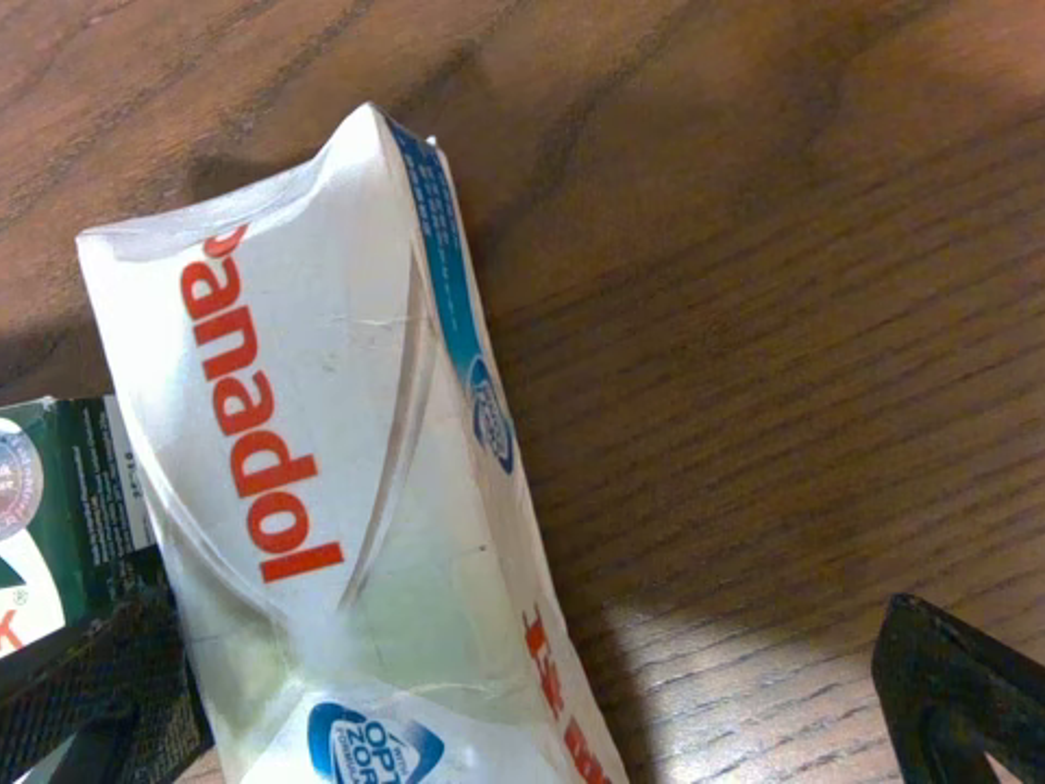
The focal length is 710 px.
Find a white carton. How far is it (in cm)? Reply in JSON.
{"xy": [388, 667], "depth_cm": 8.7}
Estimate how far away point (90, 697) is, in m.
0.077
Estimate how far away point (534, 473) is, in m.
0.111
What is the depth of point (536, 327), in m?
0.110
